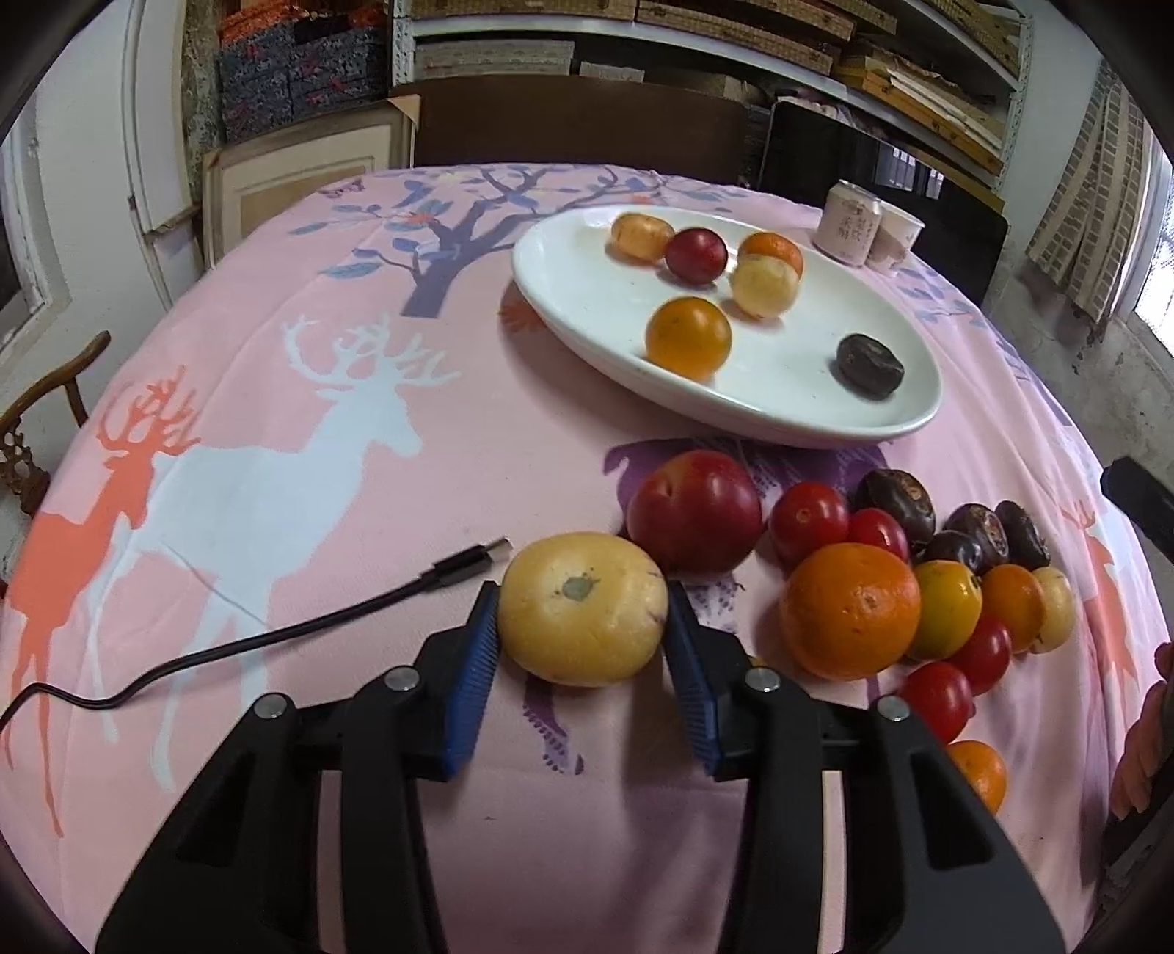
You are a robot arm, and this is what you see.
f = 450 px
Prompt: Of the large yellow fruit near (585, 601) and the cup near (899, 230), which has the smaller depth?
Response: the large yellow fruit

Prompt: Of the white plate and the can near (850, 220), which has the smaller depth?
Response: the white plate

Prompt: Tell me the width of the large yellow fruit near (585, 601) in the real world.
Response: 4.0cm

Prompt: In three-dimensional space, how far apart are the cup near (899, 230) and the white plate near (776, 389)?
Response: 39.0cm

